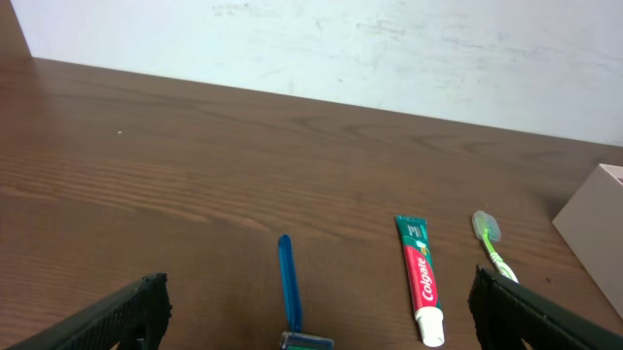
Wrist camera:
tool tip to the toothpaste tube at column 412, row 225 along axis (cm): 21.2
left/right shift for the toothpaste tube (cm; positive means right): 10.6
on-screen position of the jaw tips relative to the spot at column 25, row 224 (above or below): below
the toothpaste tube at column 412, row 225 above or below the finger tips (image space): above
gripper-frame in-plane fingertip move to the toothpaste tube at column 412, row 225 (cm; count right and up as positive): [10.6, -12.5]
